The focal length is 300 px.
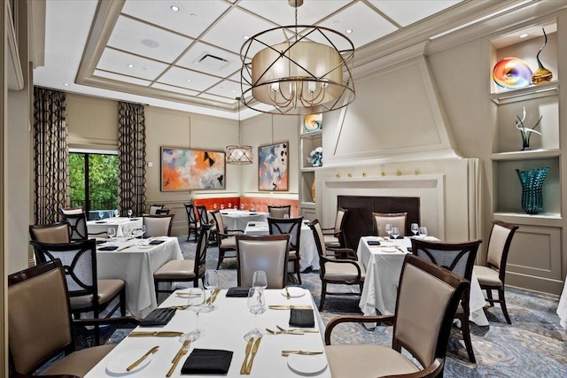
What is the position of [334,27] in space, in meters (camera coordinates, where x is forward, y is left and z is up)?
(4.41, -0.74, 2.36)

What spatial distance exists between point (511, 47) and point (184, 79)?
579cm

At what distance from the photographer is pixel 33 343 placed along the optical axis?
57.7 inches

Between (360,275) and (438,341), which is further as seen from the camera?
(360,275)

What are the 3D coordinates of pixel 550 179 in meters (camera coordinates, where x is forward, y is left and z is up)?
(3.90, -3.44, 0.13)

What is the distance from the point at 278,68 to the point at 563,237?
3853 millimetres

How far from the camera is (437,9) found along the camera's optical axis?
4004 mm

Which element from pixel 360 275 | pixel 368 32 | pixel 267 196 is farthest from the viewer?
pixel 267 196

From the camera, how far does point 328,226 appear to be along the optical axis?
6176 millimetres

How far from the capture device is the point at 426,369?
4.17 feet

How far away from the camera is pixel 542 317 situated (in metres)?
3.11

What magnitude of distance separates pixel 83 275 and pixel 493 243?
406cm

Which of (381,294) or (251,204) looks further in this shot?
(251,204)

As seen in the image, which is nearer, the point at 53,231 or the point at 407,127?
the point at 53,231

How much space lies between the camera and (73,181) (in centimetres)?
712

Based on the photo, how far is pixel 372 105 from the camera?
17.6 feet

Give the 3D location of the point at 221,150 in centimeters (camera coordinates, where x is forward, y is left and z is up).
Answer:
(945, 192, 122)

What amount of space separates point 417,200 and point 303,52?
3.36 m

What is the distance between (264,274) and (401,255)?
1.87m

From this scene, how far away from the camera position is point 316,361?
119 centimetres

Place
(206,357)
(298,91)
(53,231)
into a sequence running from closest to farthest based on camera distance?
(206,357), (298,91), (53,231)

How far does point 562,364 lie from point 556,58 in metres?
3.63

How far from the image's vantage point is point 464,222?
4.20m
